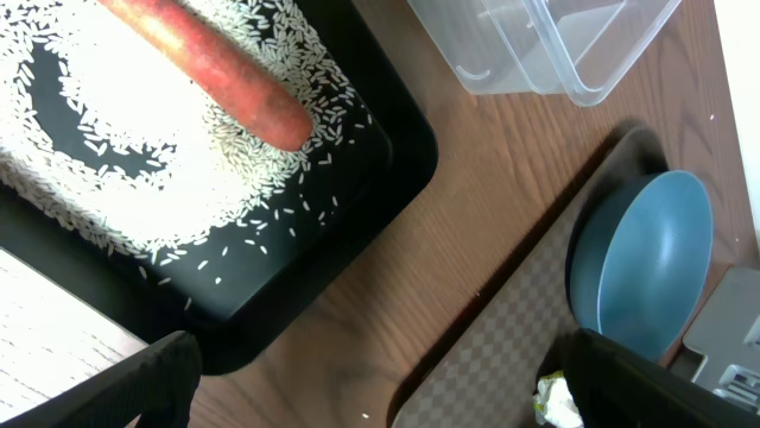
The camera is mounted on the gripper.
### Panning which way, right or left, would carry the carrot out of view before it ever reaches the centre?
Right

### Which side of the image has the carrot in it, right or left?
Left

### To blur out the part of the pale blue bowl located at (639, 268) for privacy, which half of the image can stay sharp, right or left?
Left

